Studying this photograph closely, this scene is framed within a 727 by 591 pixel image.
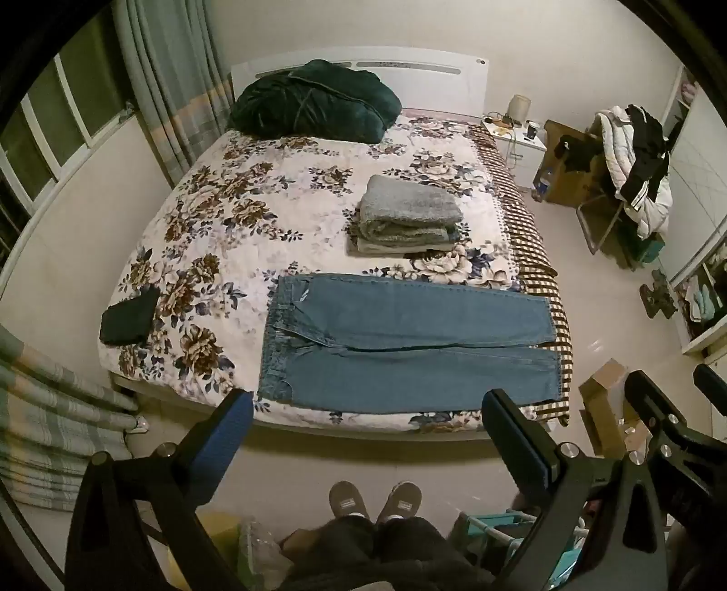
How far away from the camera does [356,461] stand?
99.3 cm

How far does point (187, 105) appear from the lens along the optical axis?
1141 millimetres

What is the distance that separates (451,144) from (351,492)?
1.738m

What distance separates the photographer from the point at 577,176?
4.821 feet

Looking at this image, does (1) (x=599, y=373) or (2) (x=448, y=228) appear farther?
(1) (x=599, y=373)

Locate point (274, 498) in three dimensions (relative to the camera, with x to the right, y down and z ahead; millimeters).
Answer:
(-374, 774, 902)

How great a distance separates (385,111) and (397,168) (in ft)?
1.648

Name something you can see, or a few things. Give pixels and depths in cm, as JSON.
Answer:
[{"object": "floral cover", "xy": [227, 218], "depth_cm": 99.6}, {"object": "dark green blanket", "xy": [318, 100], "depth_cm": 117.4}]

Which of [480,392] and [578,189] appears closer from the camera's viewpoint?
[480,392]

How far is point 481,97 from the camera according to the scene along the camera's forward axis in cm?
141.8

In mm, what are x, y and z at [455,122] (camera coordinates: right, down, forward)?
(588, -1218, 1461)

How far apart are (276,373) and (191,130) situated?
1701 mm

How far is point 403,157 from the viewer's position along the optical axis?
119.6cm

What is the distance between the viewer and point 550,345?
71.9 centimetres

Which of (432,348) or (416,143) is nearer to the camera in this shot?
(432,348)

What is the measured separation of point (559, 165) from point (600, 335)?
1222 mm

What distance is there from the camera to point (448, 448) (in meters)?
1.015

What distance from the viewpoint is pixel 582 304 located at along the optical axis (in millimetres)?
1364
